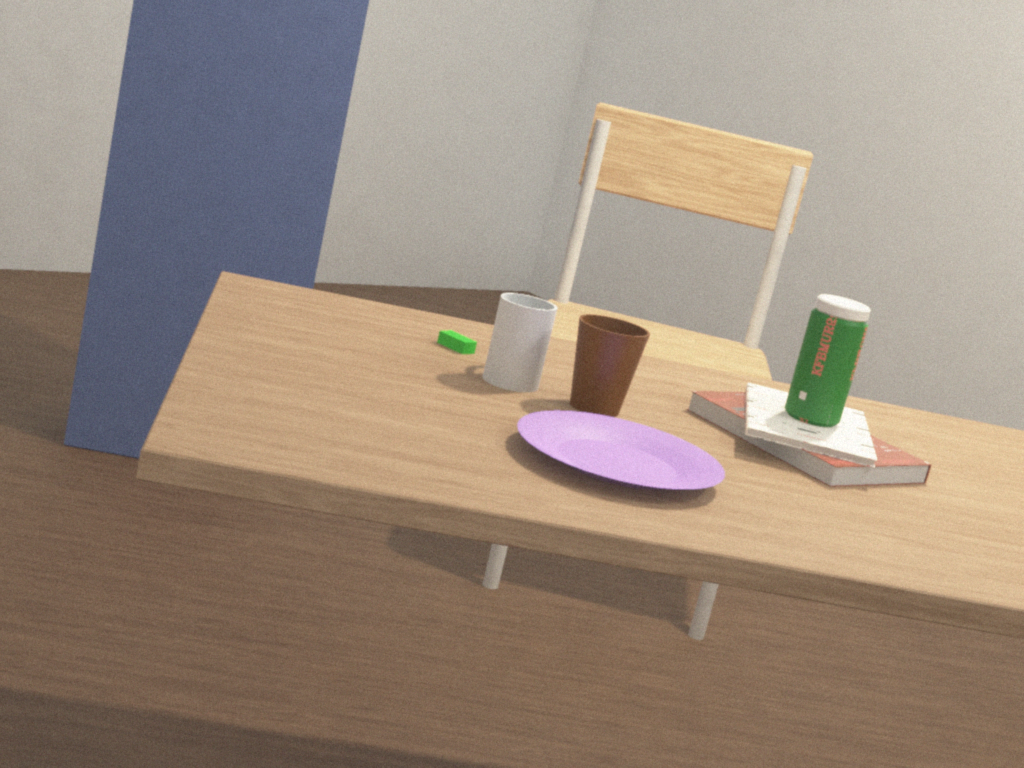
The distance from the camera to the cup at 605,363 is 181 cm.
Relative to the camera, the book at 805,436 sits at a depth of 182 cm.
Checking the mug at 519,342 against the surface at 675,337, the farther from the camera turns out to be the surface at 675,337.
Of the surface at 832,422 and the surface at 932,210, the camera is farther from the surface at 932,210.
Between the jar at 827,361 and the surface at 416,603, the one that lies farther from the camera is the surface at 416,603.
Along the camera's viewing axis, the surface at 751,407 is 189 cm out.
